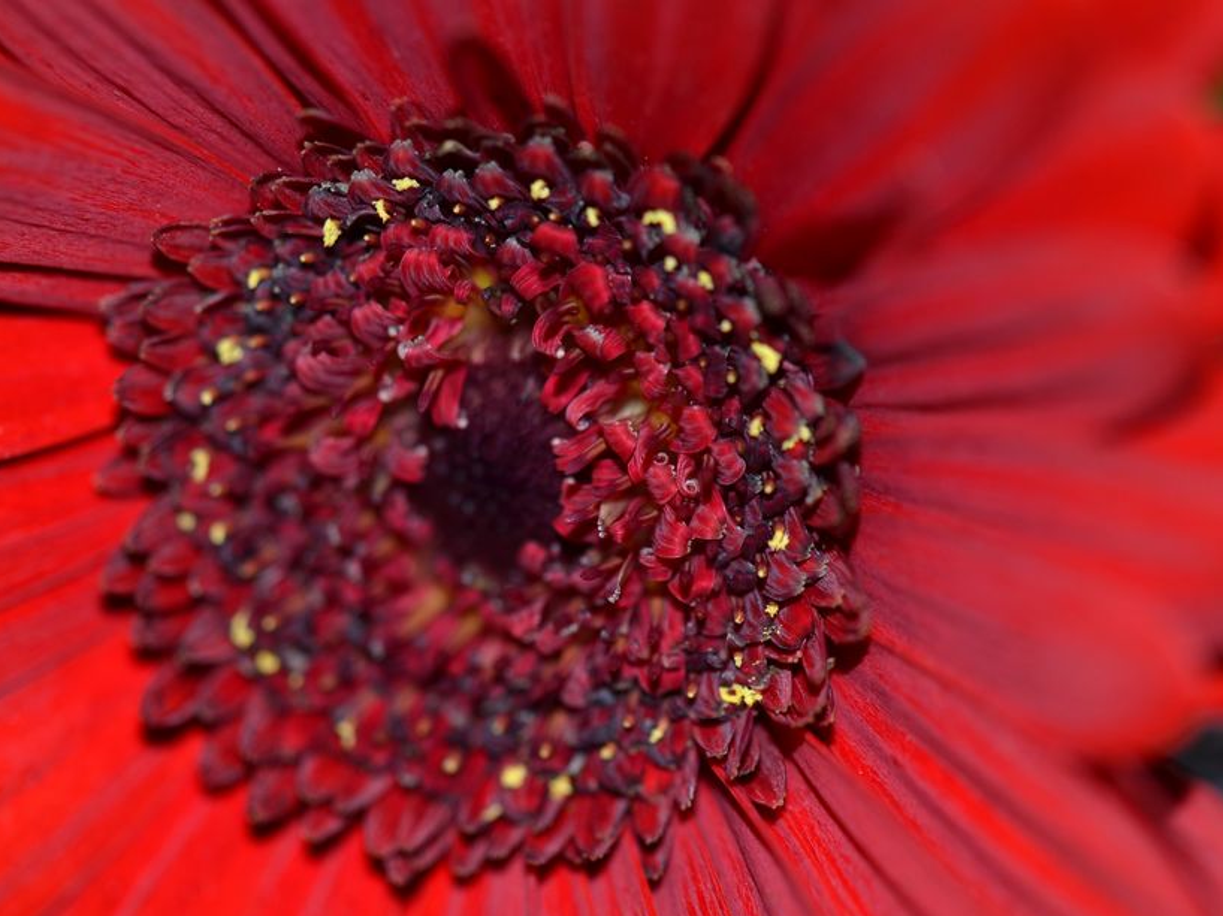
> Can you tell how far the red petal near 1018,330 is from the camera? Report lengths in centimeters. Format: JSON
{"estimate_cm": 8.0}
